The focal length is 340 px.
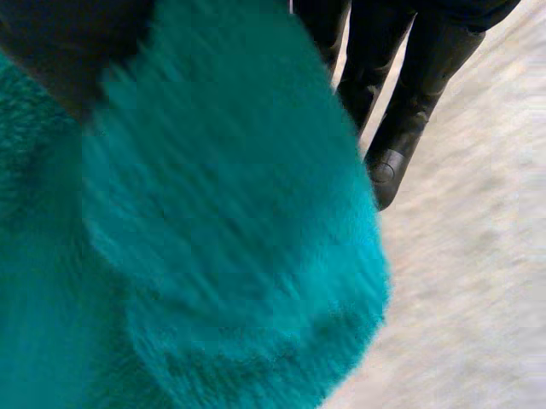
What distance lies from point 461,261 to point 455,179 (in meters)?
0.12

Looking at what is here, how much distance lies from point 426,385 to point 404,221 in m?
0.22

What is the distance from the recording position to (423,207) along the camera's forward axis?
503mm

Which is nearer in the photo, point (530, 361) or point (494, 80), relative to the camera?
point (530, 361)

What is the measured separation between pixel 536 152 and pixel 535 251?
14.6cm

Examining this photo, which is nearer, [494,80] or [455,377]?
[455,377]

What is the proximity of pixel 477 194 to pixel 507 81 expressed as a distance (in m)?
0.20

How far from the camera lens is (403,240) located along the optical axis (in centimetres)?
49.7

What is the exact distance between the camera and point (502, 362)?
1.387ft

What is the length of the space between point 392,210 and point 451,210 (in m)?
0.08

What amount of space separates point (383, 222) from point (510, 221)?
17.0 cm

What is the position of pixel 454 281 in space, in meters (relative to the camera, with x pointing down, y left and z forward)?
(0.111, -0.255, 0.463)

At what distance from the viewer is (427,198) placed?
1.654 feet

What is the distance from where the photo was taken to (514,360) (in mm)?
420

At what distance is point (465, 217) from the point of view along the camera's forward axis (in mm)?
482

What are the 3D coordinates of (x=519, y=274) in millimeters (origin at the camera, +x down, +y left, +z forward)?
(98, -332, 444)

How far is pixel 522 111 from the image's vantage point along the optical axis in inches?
19.78

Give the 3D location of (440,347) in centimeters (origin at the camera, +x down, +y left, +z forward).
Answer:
(19.5, -22.8, 44.6)

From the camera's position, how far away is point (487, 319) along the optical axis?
1.443 ft

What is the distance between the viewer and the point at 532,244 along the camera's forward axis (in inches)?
17.72
